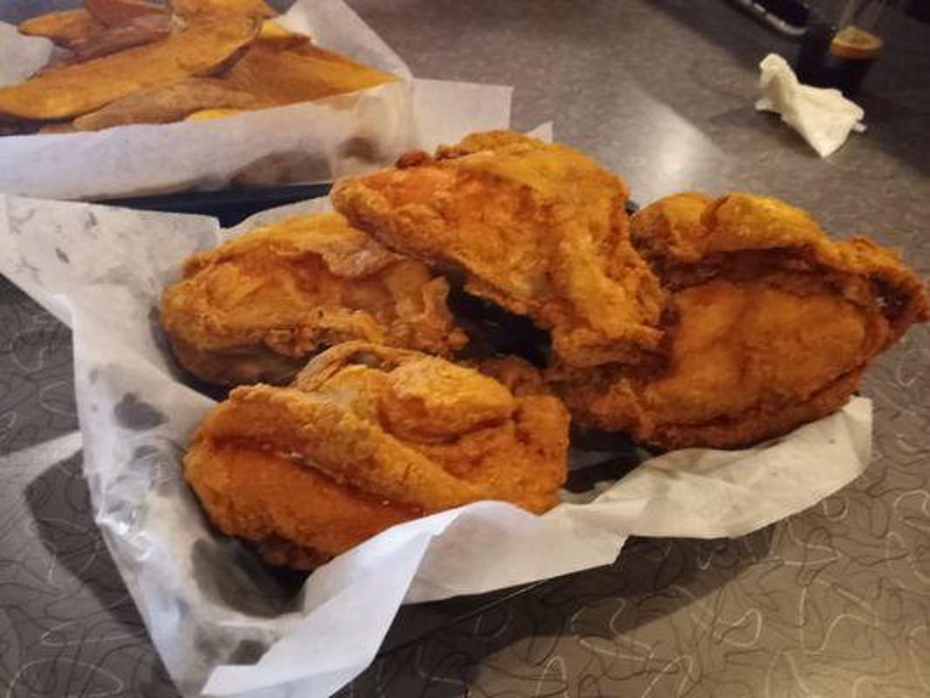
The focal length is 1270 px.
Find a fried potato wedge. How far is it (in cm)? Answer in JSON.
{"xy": [168, 103], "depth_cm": 60.3}
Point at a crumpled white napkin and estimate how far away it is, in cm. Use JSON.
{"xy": [808, 107], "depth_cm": 75.9}
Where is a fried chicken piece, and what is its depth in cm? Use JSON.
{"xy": [374, 451], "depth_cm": 41.7}
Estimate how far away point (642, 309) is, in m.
0.46
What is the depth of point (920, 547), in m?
0.48
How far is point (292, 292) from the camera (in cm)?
48.1
